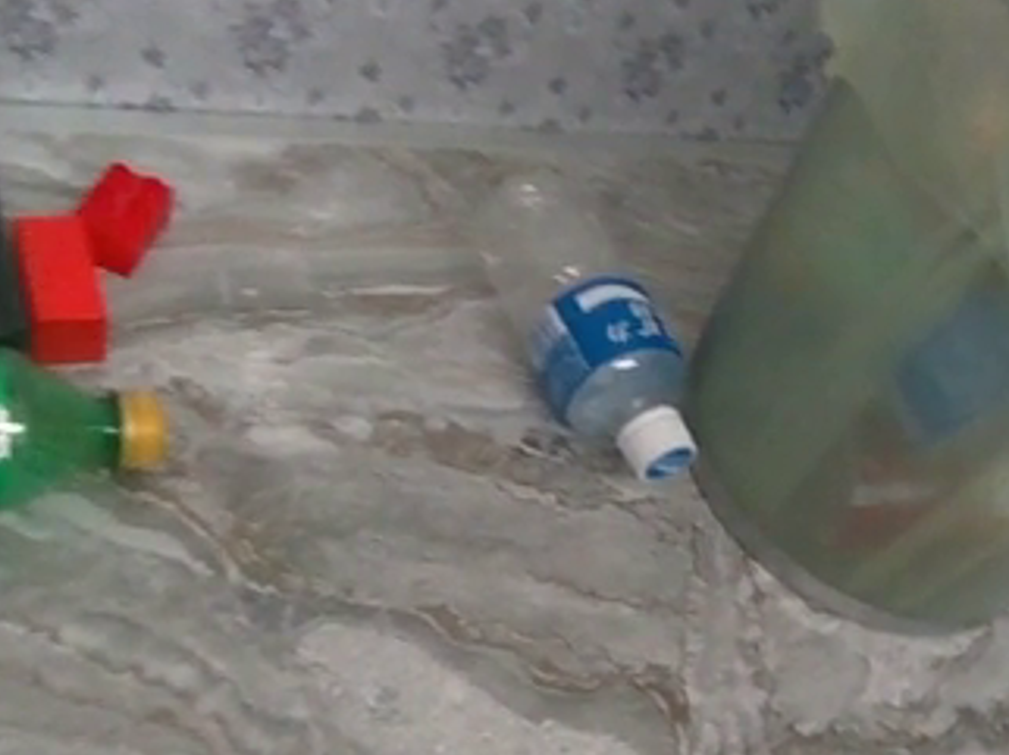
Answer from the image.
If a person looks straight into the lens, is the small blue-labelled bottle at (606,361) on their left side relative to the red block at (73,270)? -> Yes.
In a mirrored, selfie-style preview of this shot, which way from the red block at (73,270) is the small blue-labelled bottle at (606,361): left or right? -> Left.
